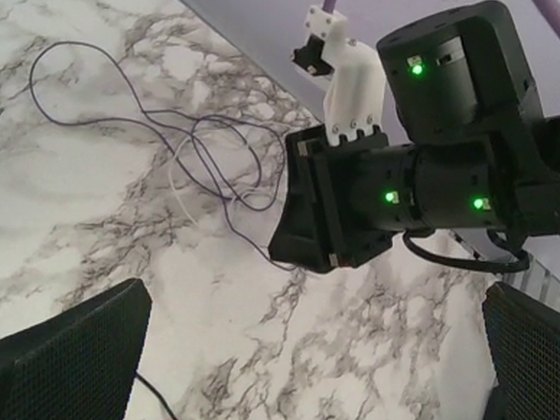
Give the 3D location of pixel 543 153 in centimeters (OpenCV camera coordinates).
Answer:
(13.5, -2.9, 28.0)

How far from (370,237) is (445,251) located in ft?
0.859

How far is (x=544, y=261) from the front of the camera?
70.3 cm

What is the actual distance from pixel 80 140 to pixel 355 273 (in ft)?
0.895

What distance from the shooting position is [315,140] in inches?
14.56

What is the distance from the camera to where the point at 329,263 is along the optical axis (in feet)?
1.290

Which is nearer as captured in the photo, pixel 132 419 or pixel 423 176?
pixel 423 176

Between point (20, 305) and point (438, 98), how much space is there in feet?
0.981

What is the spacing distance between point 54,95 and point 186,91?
5.03 inches

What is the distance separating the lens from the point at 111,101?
523 millimetres

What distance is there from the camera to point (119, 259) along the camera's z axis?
43.9 cm

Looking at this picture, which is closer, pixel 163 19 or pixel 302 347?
pixel 302 347

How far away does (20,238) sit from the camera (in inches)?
16.28

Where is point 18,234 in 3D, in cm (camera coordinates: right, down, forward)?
(-18.6, 1.8, 41.5)

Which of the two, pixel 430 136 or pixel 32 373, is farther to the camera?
pixel 430 136

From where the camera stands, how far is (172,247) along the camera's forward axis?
46.6 cm

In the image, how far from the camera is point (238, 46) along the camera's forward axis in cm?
66.2

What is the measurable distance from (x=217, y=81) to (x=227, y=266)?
0.221 metres

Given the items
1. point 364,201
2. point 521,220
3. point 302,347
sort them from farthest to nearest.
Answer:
point 302,347 > point 364,201 > point 521,220

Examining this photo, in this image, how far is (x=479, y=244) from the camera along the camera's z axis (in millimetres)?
685

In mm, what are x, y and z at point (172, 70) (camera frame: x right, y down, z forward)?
(-107, -141, 581)

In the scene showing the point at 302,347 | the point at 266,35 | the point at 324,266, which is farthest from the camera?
the point at 266,35

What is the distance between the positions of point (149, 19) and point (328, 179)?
346 mm
